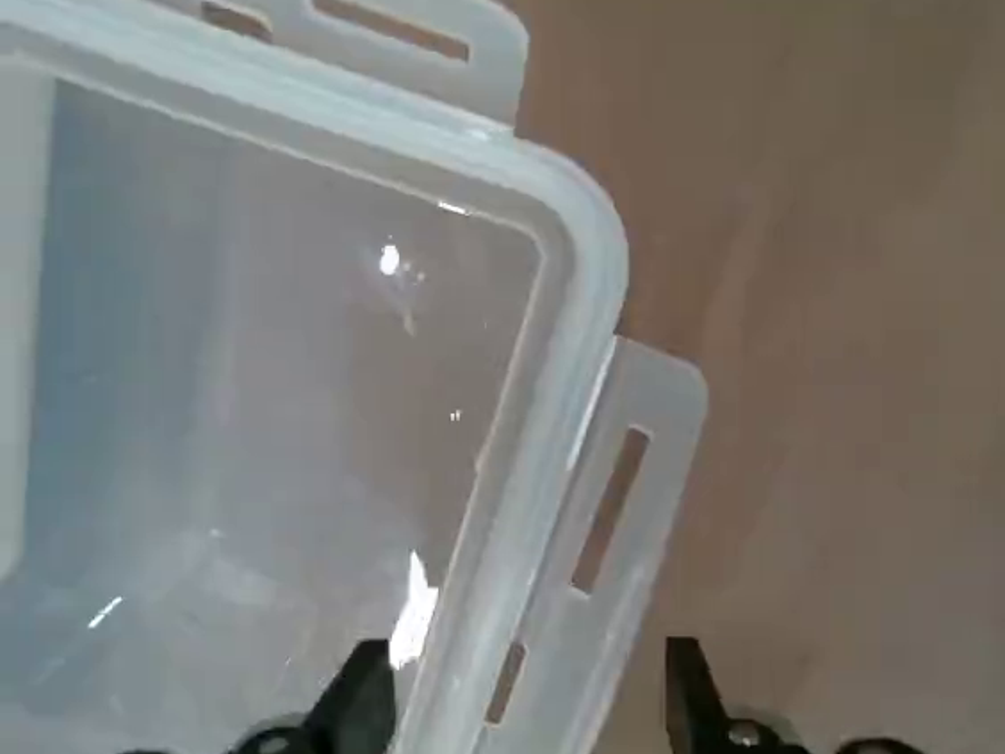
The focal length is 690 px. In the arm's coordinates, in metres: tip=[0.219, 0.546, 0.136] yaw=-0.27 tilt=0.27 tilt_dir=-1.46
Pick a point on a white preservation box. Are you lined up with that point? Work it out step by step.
White preservation box: pixel (323, 385)
Going straight down, the gripper lands at: (529, 587)
Gap right in the picture ≈ -0.071 m
Gap up in the picture ≈ 0.026 m
Picture right, in the arm's axes = (cos(yaw), sin(yaw)) = (cos(-0.27), sin(-0.27)) = (0.964, -0.267)
Picture up, in the arm's axes = (-sin(yaw), cos(yaw)) = (0.267, 0.964)
Move = gap right × picture right + gap up × picture up = -0.071 × (0.964, -0.267) + 0.026 × (0.267, 0.964) = (-0.062, 0.044) m
Goal = tip + move = (0.219, 0.546) + (-0.062, 0.044) = (0.157, 0.590) m
Length of the move = √((-0.062)² + 0.044²) = 0.076 m
Lined up (within 0.02 m)? 0.076 ≥ 0.02, so no
